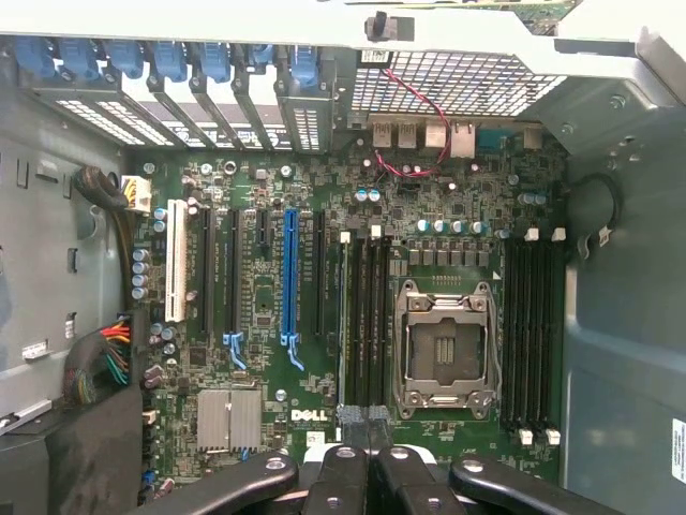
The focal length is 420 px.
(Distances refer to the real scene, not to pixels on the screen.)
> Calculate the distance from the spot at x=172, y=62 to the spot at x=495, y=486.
20.3 cm.
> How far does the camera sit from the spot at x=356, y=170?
31.4 cm.
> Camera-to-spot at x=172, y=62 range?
18.9 cm.
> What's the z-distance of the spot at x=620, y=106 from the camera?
20.7 cm.
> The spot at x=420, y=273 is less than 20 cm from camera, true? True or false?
False.
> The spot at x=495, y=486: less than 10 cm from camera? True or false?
True.
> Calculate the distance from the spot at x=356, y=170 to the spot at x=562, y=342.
20.4 cm.
